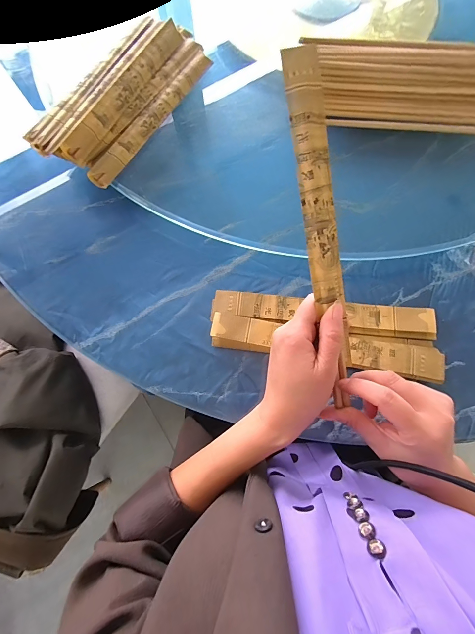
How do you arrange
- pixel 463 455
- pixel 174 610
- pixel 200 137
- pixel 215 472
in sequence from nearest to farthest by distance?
1. pixel 174 610
2. pixel 215 472
3. pixel 200 137
4. pixel 463 455

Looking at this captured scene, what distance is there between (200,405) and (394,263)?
1.017 feet

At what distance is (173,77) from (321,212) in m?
0.35

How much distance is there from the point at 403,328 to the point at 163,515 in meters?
0.33

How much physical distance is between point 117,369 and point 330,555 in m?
0.28

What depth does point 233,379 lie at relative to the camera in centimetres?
35.8

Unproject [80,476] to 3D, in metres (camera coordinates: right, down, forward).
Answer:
(-0.293, 0.298, 0.554)

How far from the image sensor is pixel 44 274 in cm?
39.8

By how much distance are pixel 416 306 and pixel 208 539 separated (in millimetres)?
342

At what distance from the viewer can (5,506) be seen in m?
0.49

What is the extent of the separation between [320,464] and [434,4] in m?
0.72

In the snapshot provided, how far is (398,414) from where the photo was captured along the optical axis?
228 mm

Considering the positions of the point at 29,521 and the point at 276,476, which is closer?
the point at 276,476

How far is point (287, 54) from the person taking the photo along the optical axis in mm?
229

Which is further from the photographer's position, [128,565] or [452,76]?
[452,76]

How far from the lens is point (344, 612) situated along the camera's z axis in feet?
0.55

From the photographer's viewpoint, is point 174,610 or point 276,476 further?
point 276,476

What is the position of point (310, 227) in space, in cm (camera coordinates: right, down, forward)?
(6.2, -7.6, 25.0)

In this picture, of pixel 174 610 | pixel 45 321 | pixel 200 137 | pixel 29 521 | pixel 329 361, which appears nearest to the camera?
pixel 174 610

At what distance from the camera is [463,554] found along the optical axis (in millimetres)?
196

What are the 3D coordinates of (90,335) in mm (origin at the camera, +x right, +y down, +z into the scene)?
(-186, 23, 376)

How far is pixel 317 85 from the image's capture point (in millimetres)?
234

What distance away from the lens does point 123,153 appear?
1.301ft
